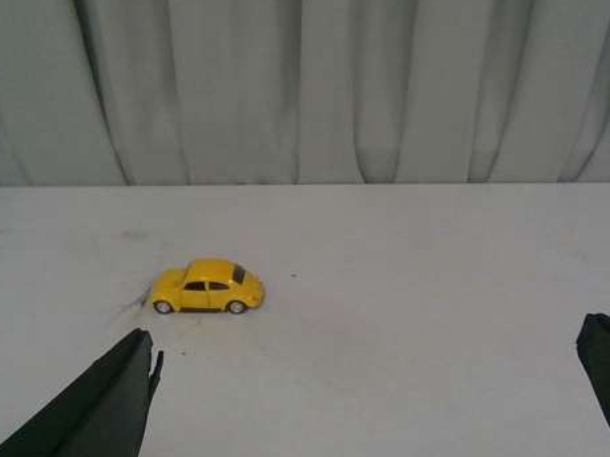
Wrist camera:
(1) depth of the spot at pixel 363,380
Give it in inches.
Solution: ~16.8 in
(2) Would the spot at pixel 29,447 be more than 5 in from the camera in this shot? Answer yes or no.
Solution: no
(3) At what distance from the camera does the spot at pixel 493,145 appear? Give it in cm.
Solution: ~63.3 cm
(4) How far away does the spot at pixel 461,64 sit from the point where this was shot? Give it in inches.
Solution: ~22.1 in
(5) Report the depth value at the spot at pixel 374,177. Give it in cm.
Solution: ~65.6 cm
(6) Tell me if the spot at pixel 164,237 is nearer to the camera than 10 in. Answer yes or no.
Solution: no
